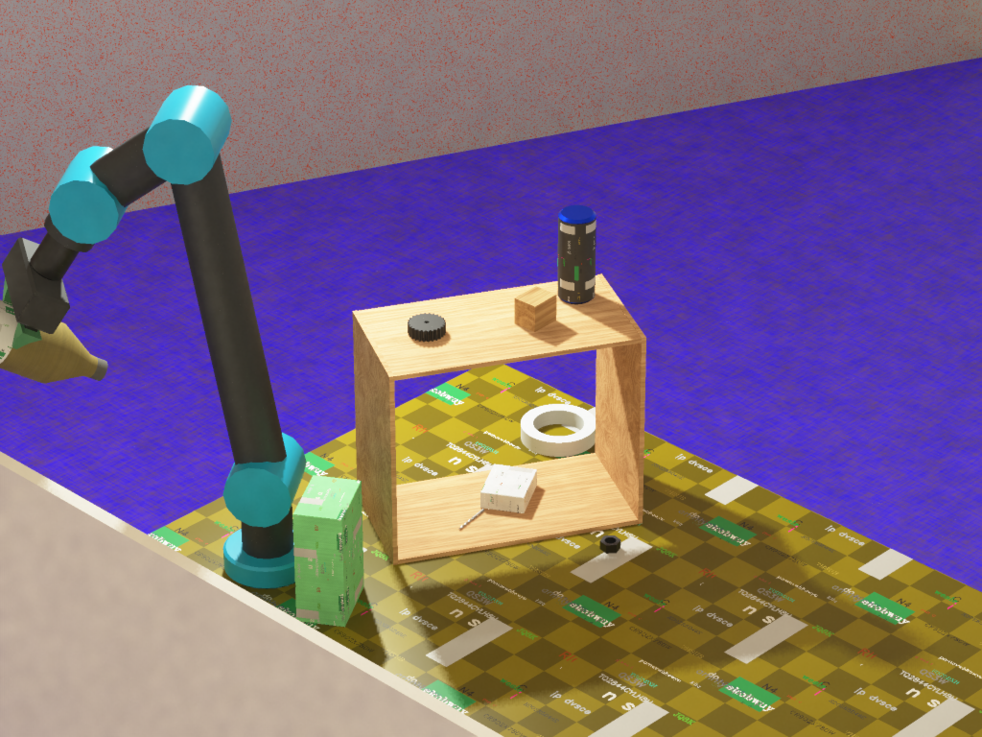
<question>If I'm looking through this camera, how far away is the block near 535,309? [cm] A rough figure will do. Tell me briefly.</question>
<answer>Estimated at 488cm.</answer>
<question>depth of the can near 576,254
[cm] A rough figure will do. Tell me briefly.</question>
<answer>The can near 576,254 sits about 492cm away.</answer>
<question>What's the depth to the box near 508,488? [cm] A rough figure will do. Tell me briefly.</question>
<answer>Its depth is about 505cm.</answer>
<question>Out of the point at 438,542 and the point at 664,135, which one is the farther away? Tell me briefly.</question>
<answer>The more distant is the point at 664,135.</answer>
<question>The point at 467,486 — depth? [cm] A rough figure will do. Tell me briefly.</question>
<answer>Close to 511cm.</answer>
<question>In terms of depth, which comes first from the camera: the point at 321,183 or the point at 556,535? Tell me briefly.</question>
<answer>The point at 556,535 is in front.</answer>
